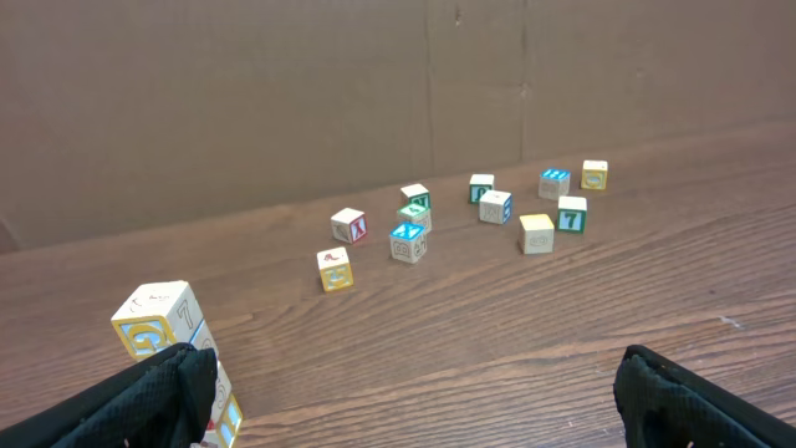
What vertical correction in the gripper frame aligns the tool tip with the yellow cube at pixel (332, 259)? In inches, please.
down by 5.5 inches
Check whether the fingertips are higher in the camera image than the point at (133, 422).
yes
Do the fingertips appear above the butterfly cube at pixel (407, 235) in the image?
no
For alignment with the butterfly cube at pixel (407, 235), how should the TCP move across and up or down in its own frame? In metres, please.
right by 0.008 metres, down by 0.130 metres
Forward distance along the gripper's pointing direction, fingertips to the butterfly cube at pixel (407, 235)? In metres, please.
0.315 metres
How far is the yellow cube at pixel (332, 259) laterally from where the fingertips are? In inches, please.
left by 2.7 inches
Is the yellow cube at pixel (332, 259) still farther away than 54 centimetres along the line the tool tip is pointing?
no
